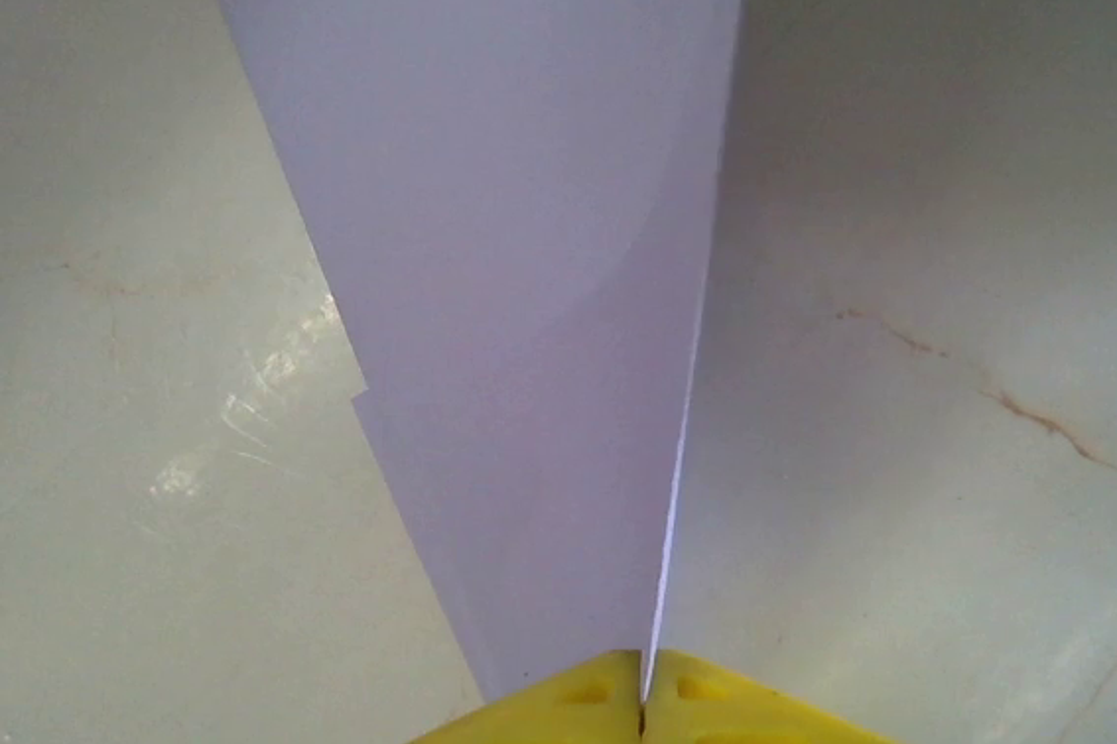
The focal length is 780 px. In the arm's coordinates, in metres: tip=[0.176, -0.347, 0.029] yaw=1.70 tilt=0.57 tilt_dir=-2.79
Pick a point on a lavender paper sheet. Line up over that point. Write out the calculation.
Lavender paper sheet: at (497, 109)
Where the gripper would land: (658, 664)
Error right in the image ≈ -0.024 m
Error up in the image ≈ 0.082 m
Image right, in the arm's axes = (cos(yaw), sin(yaw)) = (cos(1.70), sin(1.70)) = (-0.129, 0.992)
Image up, in the arm's axes = (-sin(yaw), cos(yaw)) = (-0.992, -0.129)
Move = error right * image right + error up * image up = -0.024 * (-0.129, 0.992) + 0.082 * (-0.992, -0.129) = (-0.078, -0.034) m
Goal = tip + move = (0.176, -0.347) + (-0.078, -0.034) = (0.098, -0.381) m
Distance to move = sqrt((-0.078)^2 + (-0.034)^2) = 0.085 m
Lined up already (within 0.02 m)? 0.085 >= 0.02, so no
